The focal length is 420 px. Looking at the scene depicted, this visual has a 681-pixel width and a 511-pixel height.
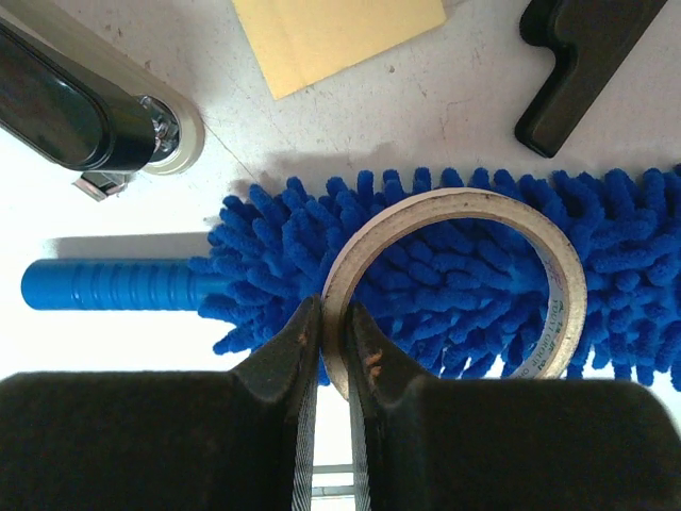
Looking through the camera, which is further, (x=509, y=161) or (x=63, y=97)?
(x=509, y=161)

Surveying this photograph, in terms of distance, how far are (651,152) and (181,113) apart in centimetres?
20.4

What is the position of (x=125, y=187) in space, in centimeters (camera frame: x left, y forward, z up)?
(9.8, 19.2, 3.3)

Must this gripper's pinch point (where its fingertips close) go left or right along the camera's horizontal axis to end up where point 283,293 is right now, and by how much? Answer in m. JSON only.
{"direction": "left", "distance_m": 0.021}

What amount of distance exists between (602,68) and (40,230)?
26.0 centimetres

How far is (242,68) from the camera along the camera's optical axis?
0.583 feet

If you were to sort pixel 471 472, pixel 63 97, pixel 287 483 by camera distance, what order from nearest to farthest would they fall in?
pixel 471 472, pixel 287 483, pixel 63 97

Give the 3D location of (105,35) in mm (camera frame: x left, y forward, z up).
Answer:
(98, 176, 94)

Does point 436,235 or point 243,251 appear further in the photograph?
point 243,251

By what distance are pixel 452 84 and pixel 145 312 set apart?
183 mm

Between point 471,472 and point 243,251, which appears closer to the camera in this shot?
point 471,472

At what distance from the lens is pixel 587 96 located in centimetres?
16.9

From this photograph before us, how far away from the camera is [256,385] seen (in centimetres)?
7.4

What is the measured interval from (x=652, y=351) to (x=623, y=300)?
30 millimetres

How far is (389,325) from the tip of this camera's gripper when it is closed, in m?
0.025

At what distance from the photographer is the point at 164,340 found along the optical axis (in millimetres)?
221

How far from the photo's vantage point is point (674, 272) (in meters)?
0.161

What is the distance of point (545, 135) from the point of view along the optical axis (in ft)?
0.570

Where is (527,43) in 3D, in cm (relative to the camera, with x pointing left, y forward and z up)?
(-7.6, 17.0, 8.8)

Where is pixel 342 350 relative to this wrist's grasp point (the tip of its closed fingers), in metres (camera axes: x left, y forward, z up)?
(-0.002, -0.015, -0.012)

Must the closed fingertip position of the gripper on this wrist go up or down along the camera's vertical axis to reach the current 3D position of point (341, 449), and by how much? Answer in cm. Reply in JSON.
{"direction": "down", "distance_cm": 9.1}

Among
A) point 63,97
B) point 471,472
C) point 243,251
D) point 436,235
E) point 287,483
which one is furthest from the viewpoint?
point 243,251

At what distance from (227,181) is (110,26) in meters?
0.078

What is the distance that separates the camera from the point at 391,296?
157mm

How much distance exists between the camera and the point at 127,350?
0.224 m

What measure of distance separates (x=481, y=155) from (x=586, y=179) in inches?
1.74

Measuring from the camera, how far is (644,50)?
0.169 metres
